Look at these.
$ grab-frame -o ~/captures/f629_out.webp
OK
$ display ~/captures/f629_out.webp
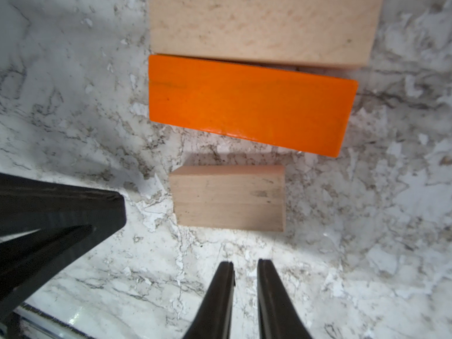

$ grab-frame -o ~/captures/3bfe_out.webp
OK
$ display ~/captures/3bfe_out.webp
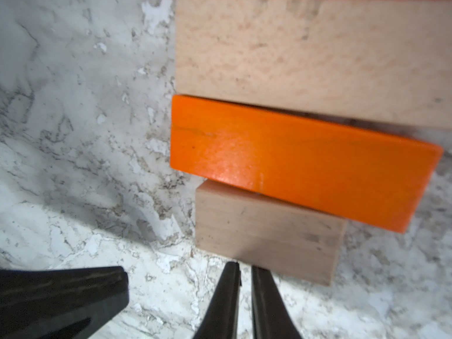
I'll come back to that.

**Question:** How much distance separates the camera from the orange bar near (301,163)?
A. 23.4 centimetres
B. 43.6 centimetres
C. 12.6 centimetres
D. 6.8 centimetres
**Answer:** D.

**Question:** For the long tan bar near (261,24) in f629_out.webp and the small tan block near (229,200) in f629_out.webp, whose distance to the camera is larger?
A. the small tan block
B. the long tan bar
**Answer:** A.

